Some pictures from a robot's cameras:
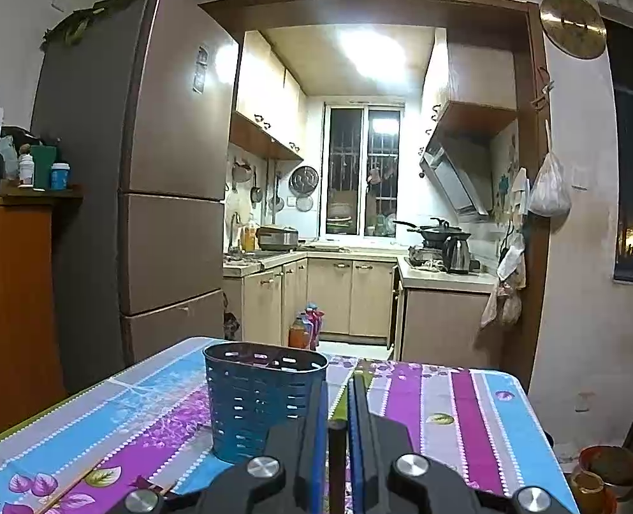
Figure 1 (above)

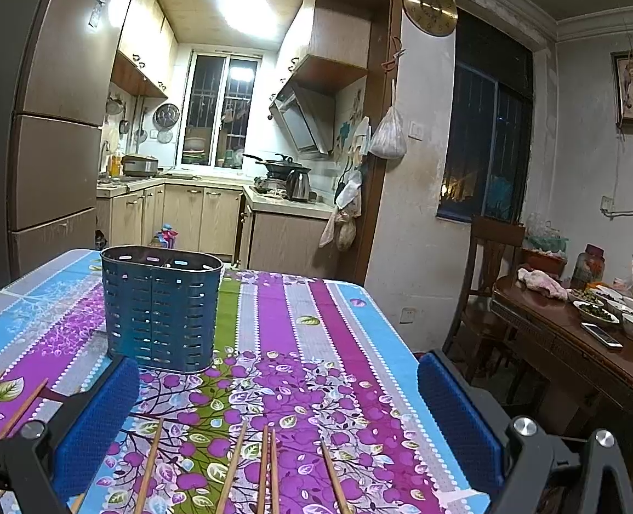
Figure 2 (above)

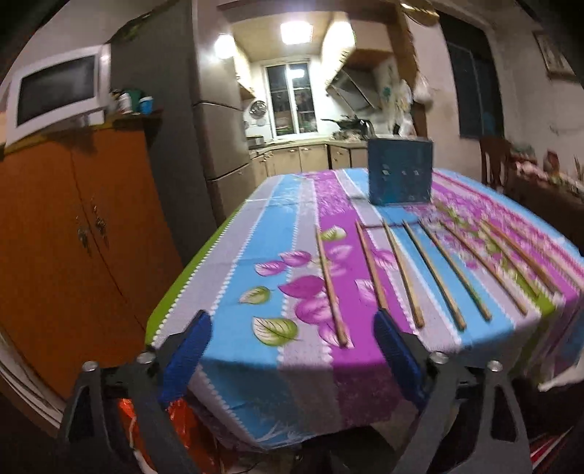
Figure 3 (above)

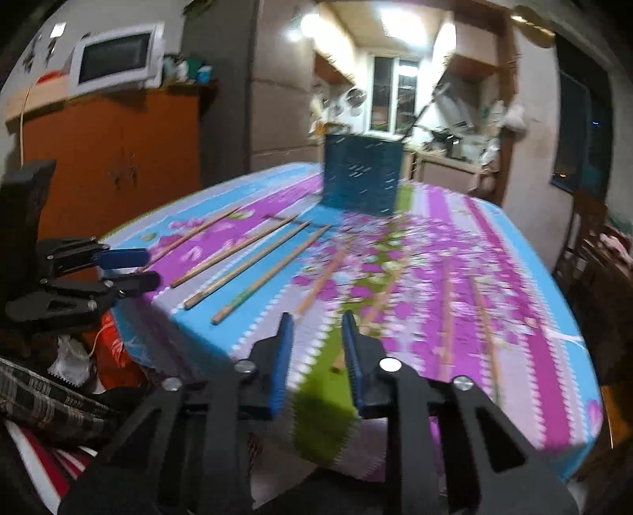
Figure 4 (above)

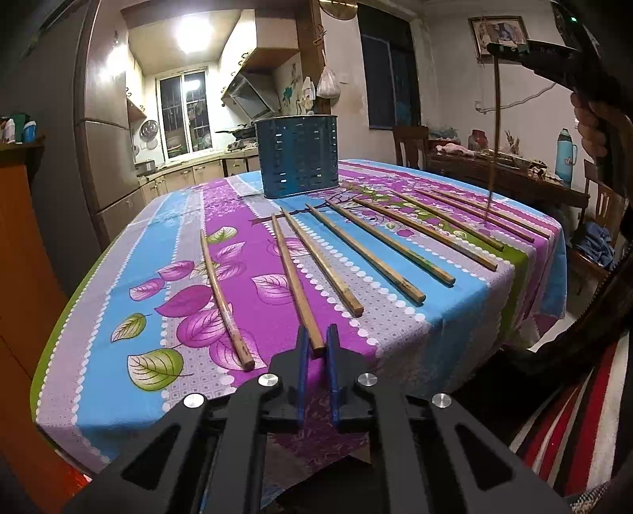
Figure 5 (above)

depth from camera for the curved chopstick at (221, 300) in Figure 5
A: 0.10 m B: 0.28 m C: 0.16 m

C

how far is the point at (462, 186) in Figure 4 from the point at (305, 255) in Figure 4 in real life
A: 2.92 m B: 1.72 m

B

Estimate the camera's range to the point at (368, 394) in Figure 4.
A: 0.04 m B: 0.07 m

B

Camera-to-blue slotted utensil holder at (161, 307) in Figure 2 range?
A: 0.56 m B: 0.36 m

B

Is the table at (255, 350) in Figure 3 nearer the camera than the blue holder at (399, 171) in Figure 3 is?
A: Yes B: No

A

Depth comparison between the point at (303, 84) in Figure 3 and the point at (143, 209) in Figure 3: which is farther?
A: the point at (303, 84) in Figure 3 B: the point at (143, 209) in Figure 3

A

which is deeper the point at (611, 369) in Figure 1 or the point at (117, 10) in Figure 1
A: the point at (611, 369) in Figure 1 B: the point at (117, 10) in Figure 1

A

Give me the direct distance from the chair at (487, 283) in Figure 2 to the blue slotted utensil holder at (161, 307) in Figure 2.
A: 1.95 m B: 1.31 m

A

